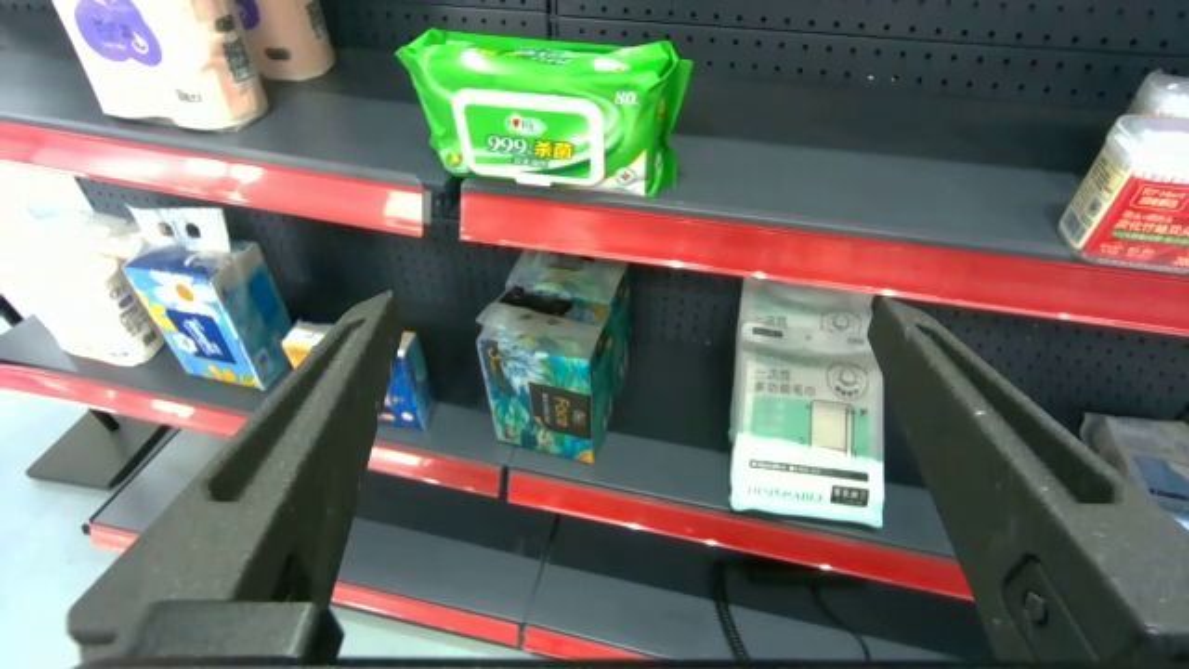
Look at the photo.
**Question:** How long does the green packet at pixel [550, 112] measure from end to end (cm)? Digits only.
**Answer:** 18.7

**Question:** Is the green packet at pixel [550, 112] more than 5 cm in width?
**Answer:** yes

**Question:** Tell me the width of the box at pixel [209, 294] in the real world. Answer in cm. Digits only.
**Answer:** 15.4

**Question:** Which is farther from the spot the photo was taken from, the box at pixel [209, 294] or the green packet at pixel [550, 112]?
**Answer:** box

